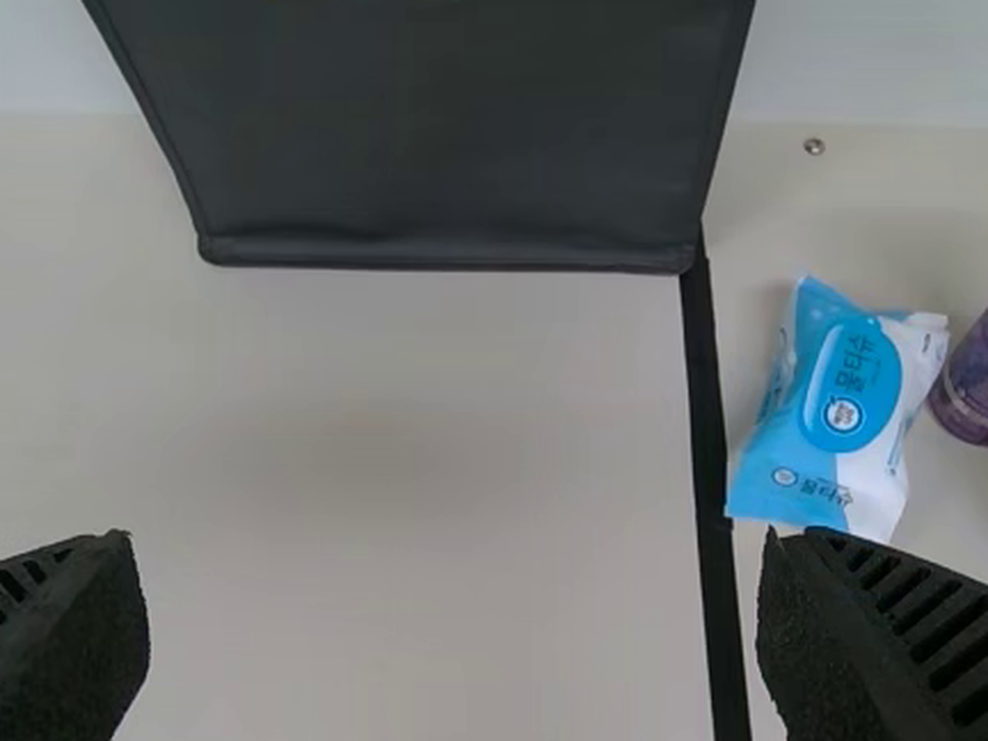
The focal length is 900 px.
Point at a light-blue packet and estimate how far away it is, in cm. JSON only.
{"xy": [851, 378], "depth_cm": 44.9}
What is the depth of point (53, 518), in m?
0.47
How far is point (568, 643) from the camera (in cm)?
44.9
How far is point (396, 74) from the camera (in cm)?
43.2
